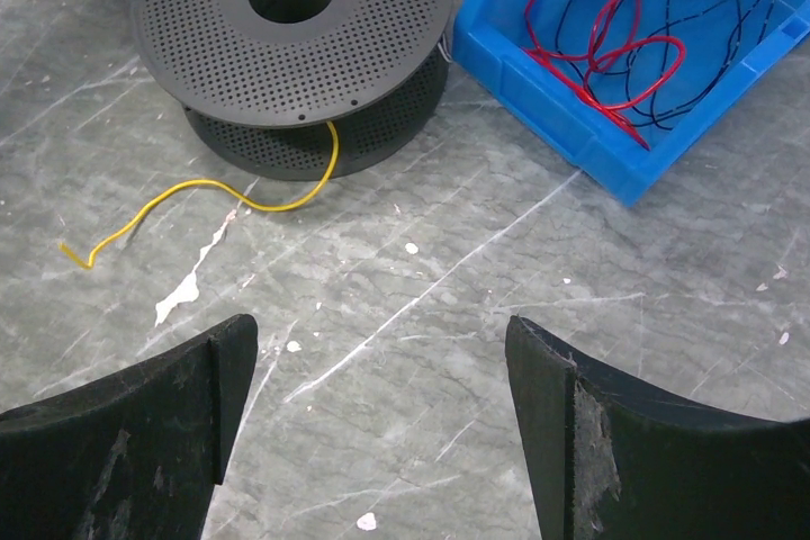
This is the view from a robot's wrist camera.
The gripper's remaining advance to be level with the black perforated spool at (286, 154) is 19.3 cm.
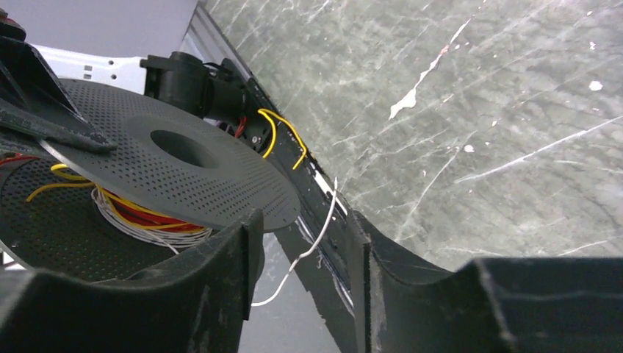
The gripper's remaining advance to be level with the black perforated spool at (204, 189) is 3.8 cm.
